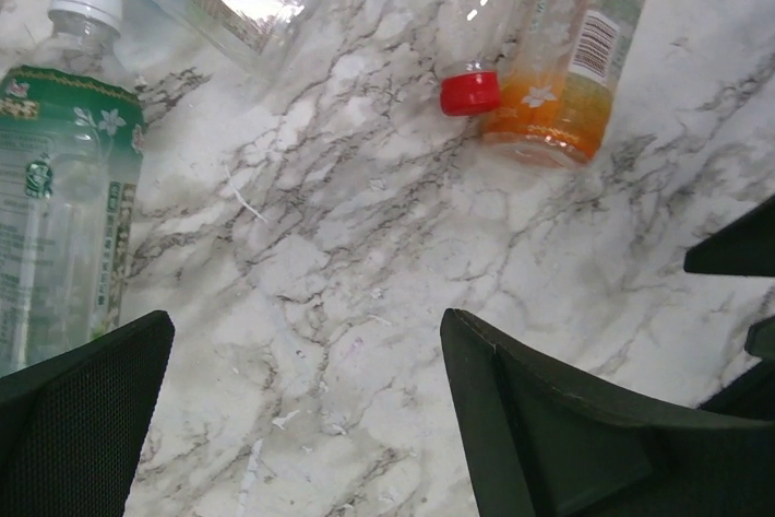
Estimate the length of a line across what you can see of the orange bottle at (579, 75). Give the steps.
Actual span ≈ 5.6 cm
Opposite edges: (515, 55), (615, 87)
Apparent span = √((615 − 515)² + (87 − 55)²) = 105 px
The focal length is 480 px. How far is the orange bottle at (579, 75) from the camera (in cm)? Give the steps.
Depth = focal length × actual span / apparent span = 480 × 5.6 / 105 = 25.6 cm
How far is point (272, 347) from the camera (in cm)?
29.1
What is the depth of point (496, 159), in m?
0.309
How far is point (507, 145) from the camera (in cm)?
27.2
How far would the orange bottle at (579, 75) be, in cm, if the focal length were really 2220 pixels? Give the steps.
Depth = focal length × actual span / apparent span = 2220 × 5.6 / 105 = 118.4 cm
